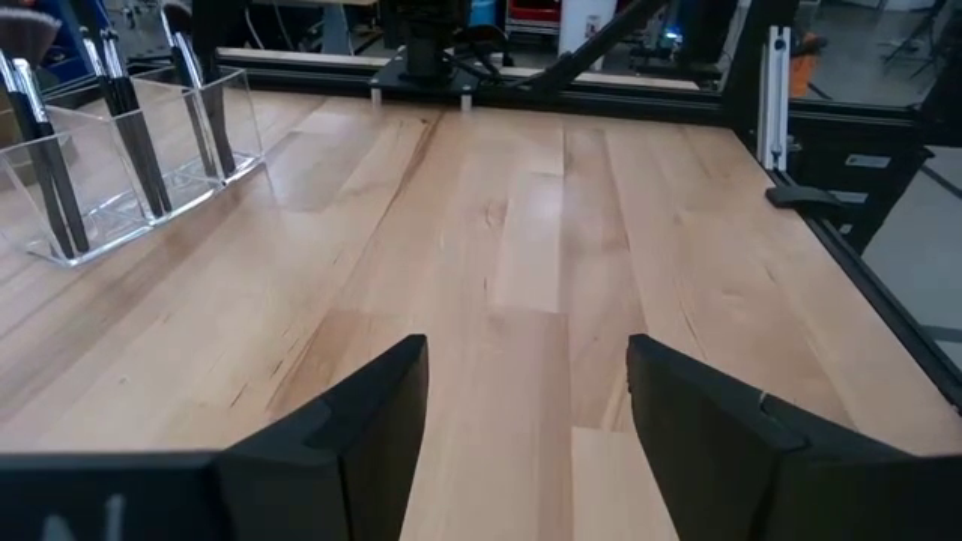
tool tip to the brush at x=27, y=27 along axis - 23.5 centimetres.
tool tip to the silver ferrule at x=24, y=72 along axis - 22.5 centimetres.
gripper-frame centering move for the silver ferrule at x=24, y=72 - 29.5 centimetres left; 7.1 centimetres up.
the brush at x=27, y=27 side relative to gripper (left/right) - Left.
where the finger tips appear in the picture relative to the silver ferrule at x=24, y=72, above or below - Below.
